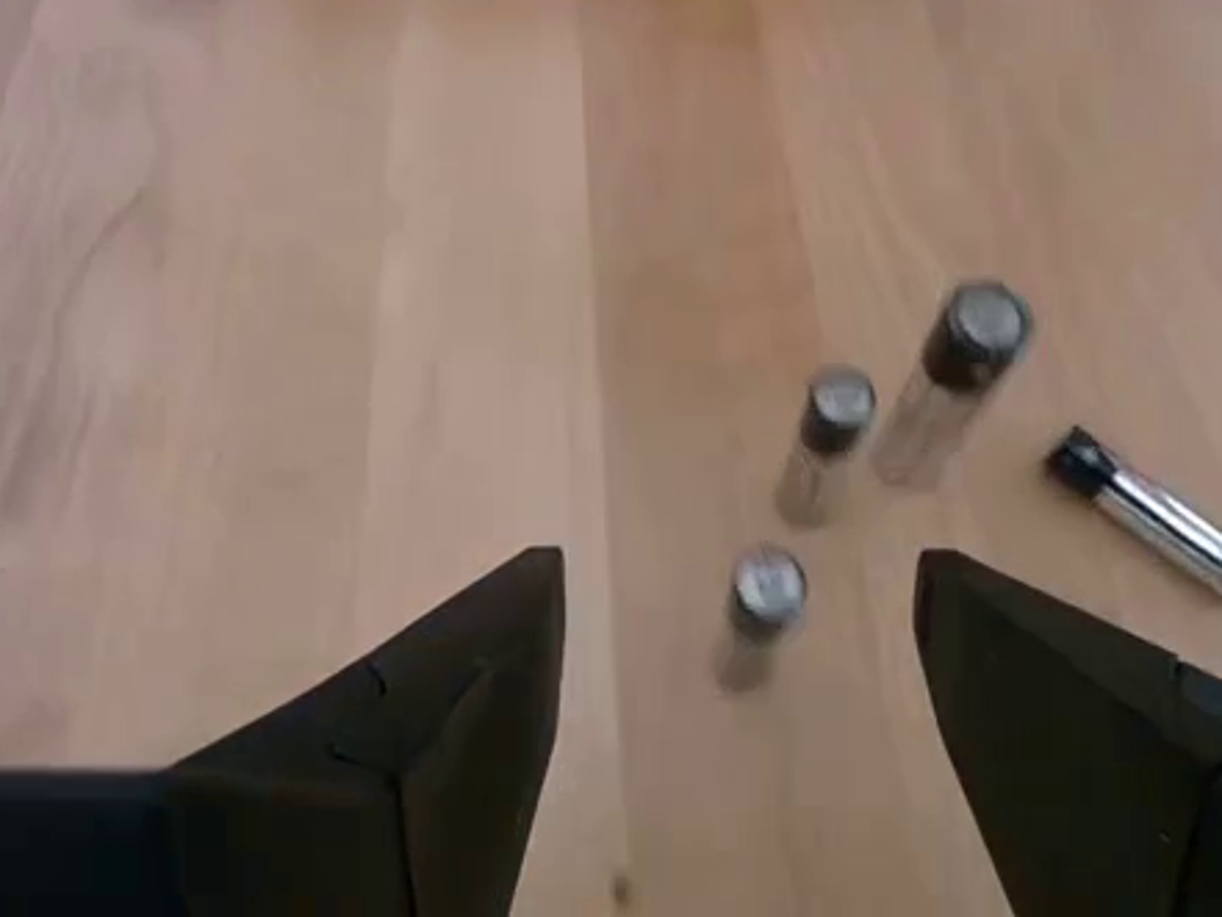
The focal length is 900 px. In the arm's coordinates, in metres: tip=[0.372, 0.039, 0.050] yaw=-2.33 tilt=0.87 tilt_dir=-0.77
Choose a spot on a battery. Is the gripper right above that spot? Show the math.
Battery: pixel (982, 331)
Spot straight below the gripper: (751, 622)
Offset right in the image ≈ 0.037 m
Offset up in the image ≈ 0.044 m
Image right, in the arm's axes = (cos(yaw), sin(yaw)) = (cos(-2.33), sin(-2.33)) = (-0.688, -0.725)
Image up, in the arm's axes = (-sin(yaw), cos(yaw)) = (0.725, -0.688)
Move = offset right * image right + offset up * image up = 0.037 * (-0.688, -0.725) + 0.044 * (0.725, -0.688) = (0.006, -0.057) m
Goal = tip + move = (0.372, 0.039) + (0.006, -0.057) = (0.378, -0.018) m
Distance to move = sqrt(0.006^2 + (-0.057)^2) = 0.057 m
Lined up (within 0.02 m)? 0.057 >= 0.02, so no
